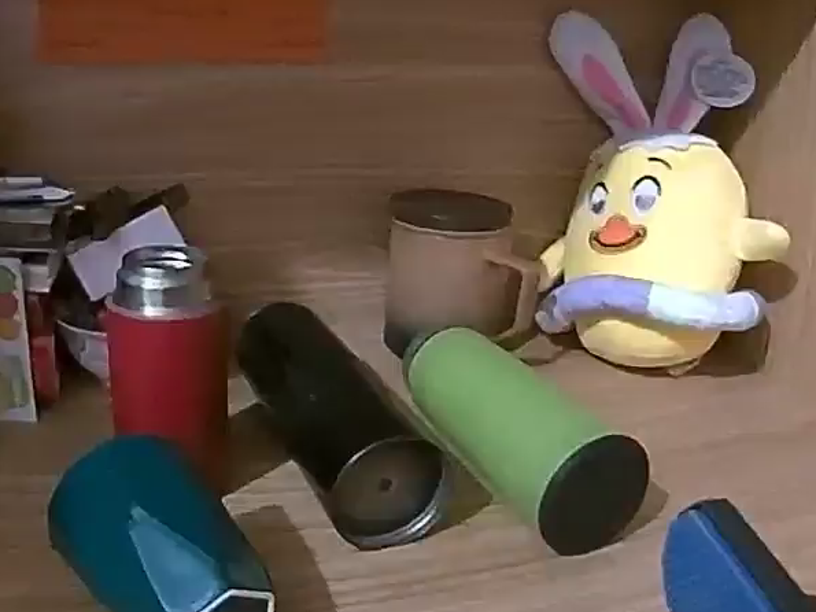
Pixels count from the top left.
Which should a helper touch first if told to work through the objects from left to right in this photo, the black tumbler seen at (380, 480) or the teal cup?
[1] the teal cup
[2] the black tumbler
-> 1
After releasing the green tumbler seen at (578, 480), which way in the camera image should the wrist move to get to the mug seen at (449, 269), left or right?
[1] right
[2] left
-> 2
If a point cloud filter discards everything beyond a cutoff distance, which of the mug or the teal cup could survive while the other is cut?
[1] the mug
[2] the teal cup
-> 2
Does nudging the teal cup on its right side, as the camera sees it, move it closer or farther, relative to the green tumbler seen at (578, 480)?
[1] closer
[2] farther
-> 2
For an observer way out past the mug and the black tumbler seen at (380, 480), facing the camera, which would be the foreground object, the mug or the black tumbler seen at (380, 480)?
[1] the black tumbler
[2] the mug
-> 2
